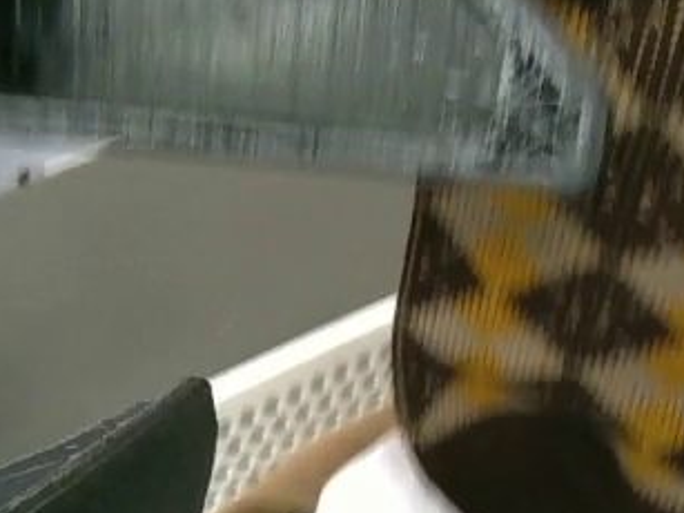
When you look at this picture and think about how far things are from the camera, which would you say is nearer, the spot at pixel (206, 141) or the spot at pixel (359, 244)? The spot at pixel (206, 141) and the spot at pixel (359, 244) differ in depth, and the closer of them is the spot at pixel (206, 141).
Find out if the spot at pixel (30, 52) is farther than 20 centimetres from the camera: No.
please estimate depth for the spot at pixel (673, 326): The spot at pixel (673, 326) sits 14 centimetres from the camera.
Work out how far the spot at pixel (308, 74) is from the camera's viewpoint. The scene depth at the spot at pixel (308, 74) is 10 centimetres.
